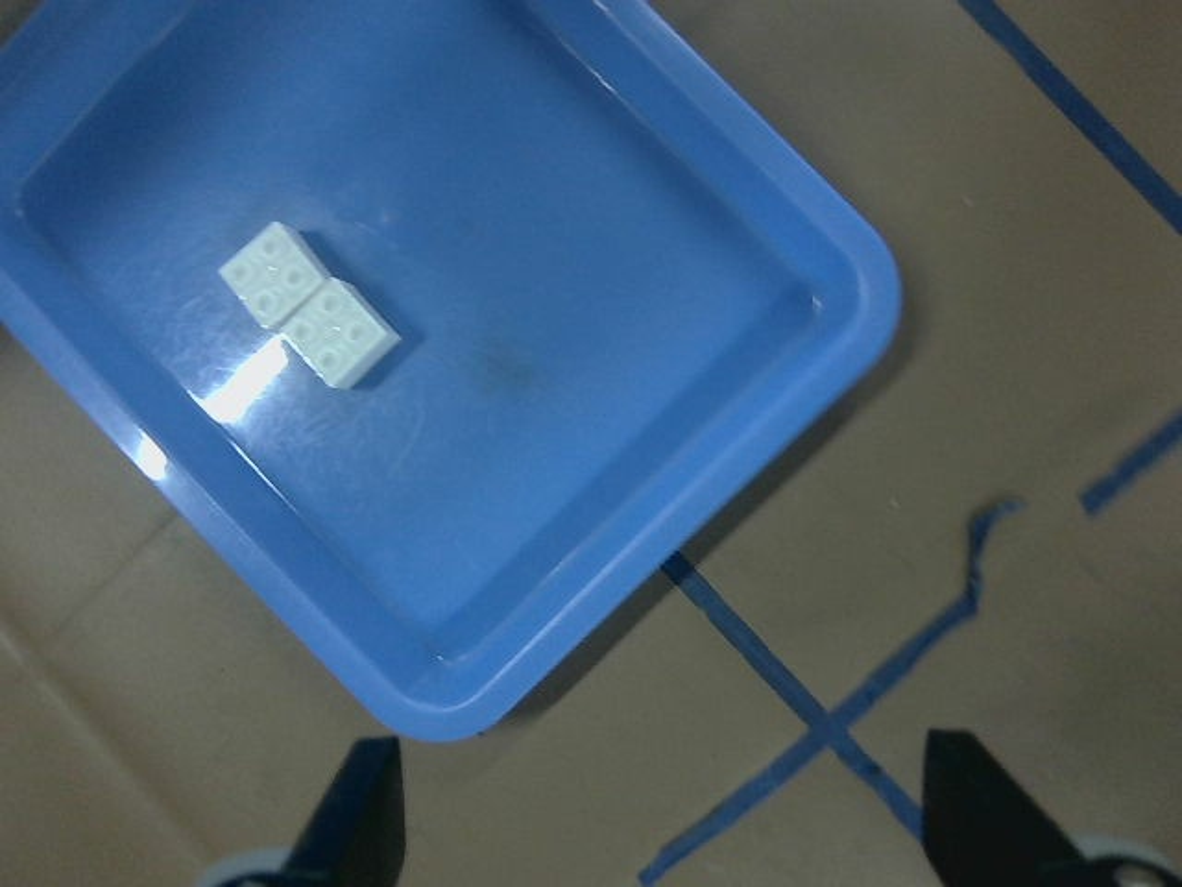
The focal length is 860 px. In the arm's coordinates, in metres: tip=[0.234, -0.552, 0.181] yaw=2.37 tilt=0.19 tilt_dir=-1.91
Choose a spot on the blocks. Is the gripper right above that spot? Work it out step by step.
Blocks: at (274, 274)
Going straight down, the gripper lands at: (665, 612)
Offset right in the image ≈ -0.154 m
Offset up in the image ≈ 0.141 m
Image right, in the arm's axes = (cos(yaw), sin(yaw)) = (cos(2.37), sin(2.37)) = (-0.717, 0.697)
Image up, in the arm's axes = (-sin(yaw), cos(yaw)) = (-0.697, -0.717)
Move = offset right · image right + offset up · image up = -0.154 · (-0.717, 0.697) + 0.141 · (-0.697, -0.717) = (0.012, -0.208) m
Target = tip + move = (0.234, -0.552) + (0.012, -0.208) = (0.246, -0.760) m
Distance to move = √(0.012² + (-0.208)²) = 0.208 m
Lined up (within 0.02 m)? 0.208 ≥ 0.02, so no
